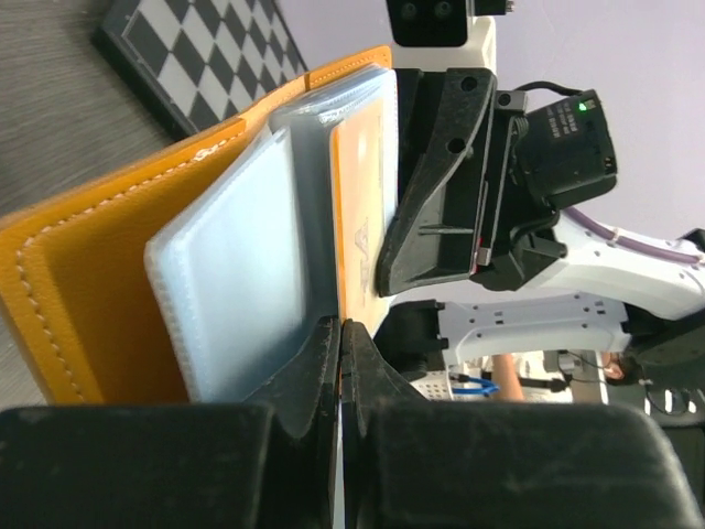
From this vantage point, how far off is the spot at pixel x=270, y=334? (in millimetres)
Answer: 119 mm.
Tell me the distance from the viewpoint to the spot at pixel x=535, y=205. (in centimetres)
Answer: I'd estimate 33.2 cm.
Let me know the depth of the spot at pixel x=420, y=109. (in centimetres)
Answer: Approximately 23.6 cm.
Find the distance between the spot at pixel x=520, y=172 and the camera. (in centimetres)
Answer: It's roughly 30.5 cm from the lens.
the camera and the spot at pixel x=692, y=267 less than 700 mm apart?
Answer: yes
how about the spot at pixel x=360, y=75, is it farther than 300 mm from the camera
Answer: no
